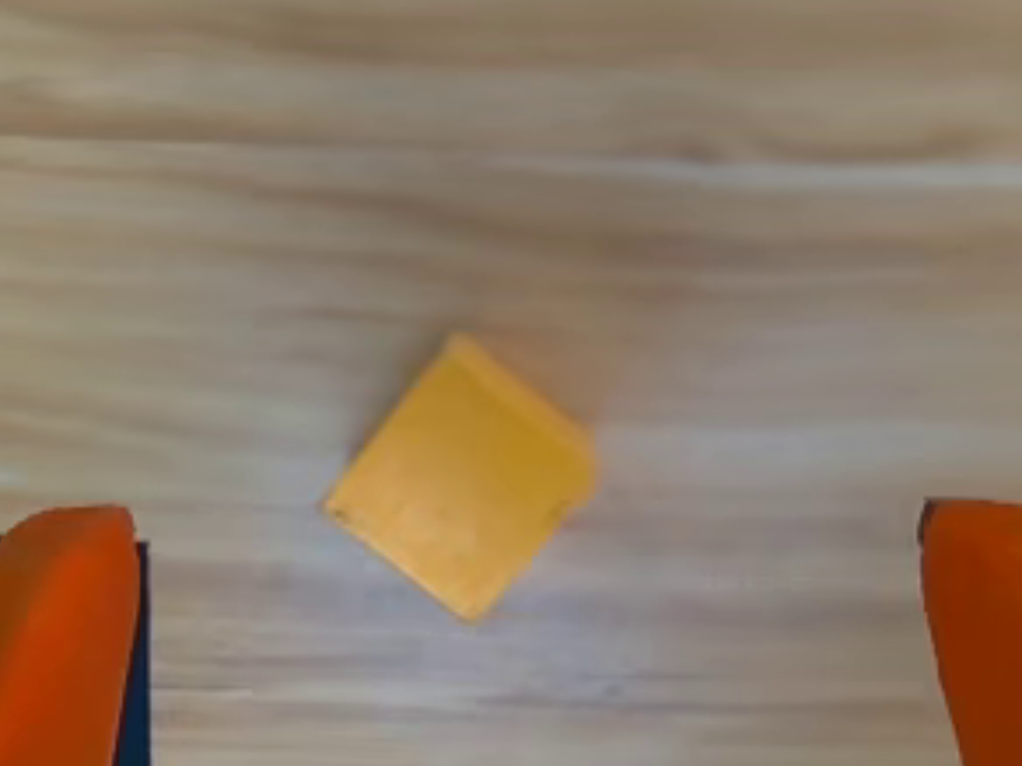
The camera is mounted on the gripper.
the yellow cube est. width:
0.04 meters
